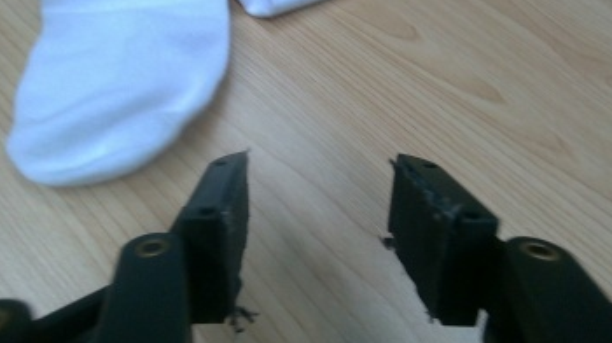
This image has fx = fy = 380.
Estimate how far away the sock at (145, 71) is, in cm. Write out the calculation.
Actual size ≈ 8.0 cm
Endpoints: (25, 71), (222, 71)
Size in pixels = 222 - 25 = 197 px
Depth = focal length · actual size / size in pixels = 380 · 8.0 / 197 = 15.4 cm
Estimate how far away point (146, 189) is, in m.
0.143
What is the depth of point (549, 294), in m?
0.058
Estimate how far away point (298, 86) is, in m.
0.169
